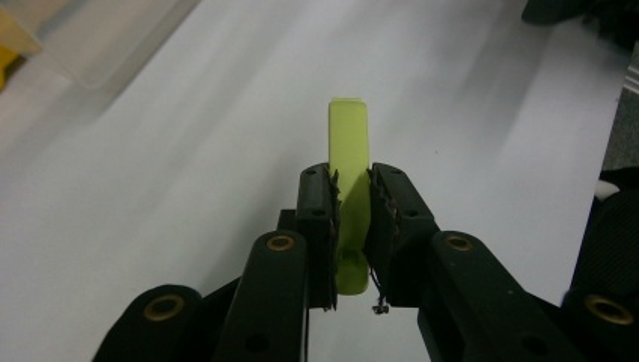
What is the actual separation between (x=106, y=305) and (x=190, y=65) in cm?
14.7

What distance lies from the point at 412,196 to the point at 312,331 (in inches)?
4.39

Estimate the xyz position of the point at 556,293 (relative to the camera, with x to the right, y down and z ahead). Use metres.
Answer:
(0.127, 0.060, 0.174)

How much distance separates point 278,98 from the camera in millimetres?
205

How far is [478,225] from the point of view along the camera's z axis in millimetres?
184

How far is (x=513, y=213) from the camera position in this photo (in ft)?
0.61

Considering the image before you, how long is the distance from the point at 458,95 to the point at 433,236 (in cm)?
16.6

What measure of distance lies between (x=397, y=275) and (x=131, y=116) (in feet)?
0.62

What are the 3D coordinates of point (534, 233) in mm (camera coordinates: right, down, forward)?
(121, 29, 184)

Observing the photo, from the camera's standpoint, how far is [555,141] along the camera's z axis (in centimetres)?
20.3

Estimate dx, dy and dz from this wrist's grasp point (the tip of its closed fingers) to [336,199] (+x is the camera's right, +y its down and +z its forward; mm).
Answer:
(-5, -2, -25)

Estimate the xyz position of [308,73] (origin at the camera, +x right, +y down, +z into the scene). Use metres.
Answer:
(-0.007, -0.070, 0.213)

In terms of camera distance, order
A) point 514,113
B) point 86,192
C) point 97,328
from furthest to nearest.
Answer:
1. point 514,113
2. point 86,192
3. point 97,328

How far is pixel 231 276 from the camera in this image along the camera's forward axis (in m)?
0.17

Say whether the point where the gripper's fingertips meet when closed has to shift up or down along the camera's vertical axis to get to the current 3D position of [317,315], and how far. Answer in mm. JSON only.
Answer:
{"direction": "down", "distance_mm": 61}

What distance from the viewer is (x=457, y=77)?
0.21m

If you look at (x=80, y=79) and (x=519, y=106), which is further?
(x=519, y=106)

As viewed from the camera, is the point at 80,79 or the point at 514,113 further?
the point at 514,113

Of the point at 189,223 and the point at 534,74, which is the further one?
the point at 534,74

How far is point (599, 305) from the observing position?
0.191ft

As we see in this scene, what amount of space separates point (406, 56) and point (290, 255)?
0.635 ft

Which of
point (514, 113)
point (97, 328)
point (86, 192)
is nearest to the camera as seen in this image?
point (97, 328)

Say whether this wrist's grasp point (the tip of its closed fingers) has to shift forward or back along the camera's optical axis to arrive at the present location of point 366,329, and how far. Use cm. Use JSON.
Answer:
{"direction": "forward", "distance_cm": 5.1}

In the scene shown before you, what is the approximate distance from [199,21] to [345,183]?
193mm

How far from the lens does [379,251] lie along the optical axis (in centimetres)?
8.2

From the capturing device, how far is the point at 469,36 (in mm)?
226

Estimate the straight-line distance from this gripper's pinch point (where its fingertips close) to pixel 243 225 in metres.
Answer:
0.09
